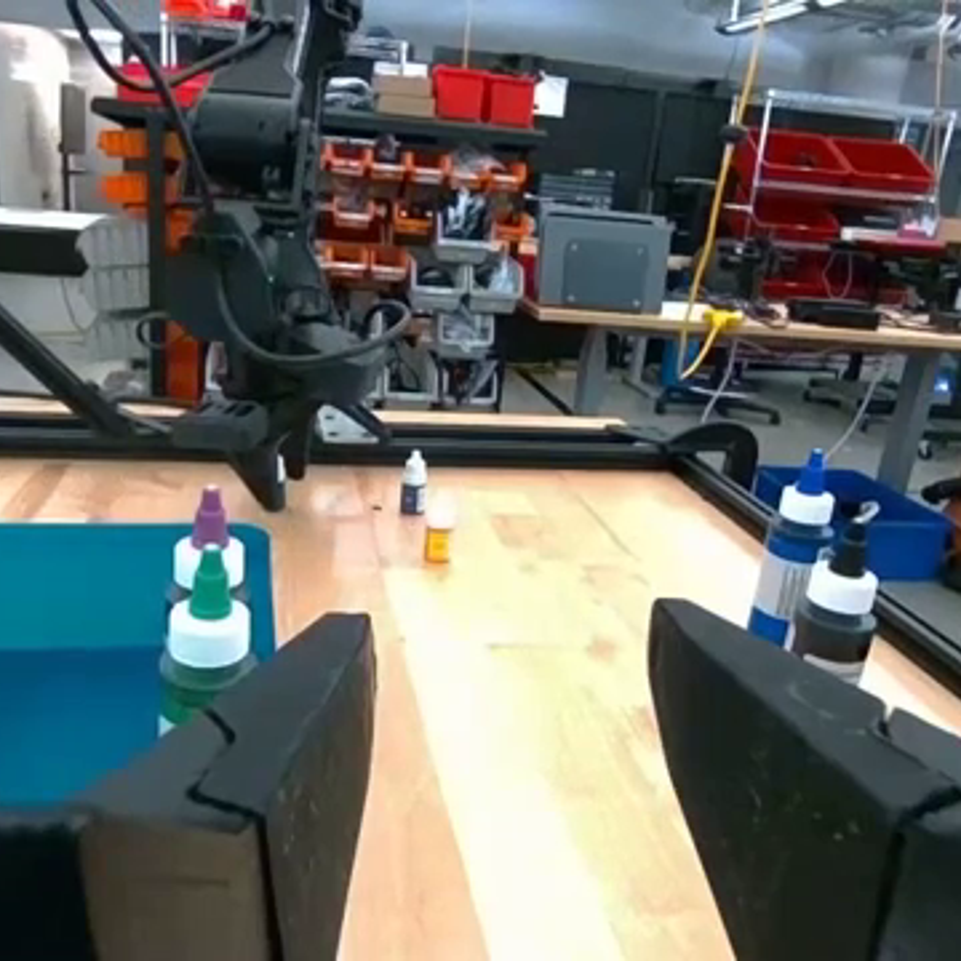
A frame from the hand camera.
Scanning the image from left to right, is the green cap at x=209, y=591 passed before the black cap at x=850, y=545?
yes
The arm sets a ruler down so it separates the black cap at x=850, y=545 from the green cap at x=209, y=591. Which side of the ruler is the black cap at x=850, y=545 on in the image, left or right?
right
